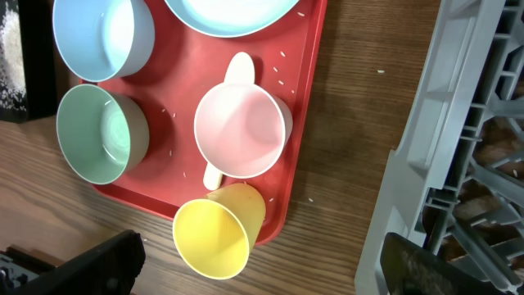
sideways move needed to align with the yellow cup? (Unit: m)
I'd say 0.047 m to the left.
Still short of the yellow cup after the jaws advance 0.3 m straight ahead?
No
